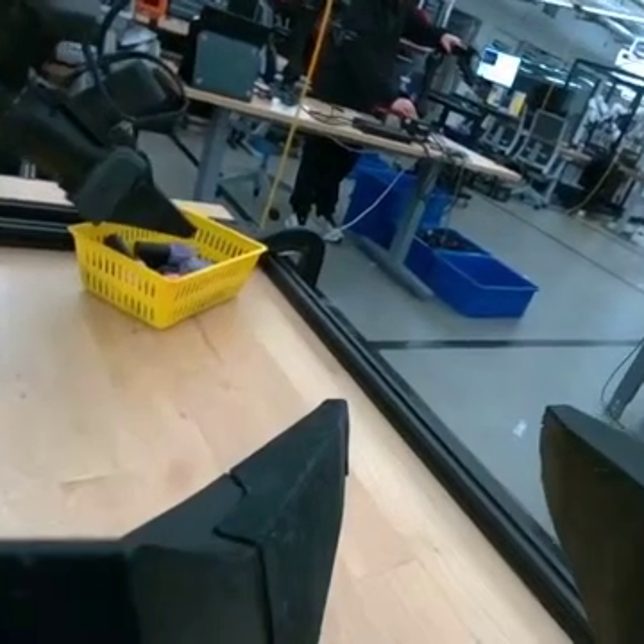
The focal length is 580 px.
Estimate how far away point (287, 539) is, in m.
0.07
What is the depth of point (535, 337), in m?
3.26
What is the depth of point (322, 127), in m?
2.33
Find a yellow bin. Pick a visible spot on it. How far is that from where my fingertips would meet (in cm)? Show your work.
Where the fingertips would meet: pixel (439, 421), depth ≈ 10.9 cm
Yellow bin: pixel (160, 297), depth ≈ 47.8 cm
Ahead = object depth - fingertip depth = 47.8 - 10.9 = 36.9 cm
Right of the fingertips ≈ -19.7 cm
Down from the fingertips ≈ -4.0 cm
Total distance = sqrt(ahead^2 + right^2 + down^2) = sqrt(36.9^2 + (-19.7)^2 + (-4.0)^2) = 42.0 cm
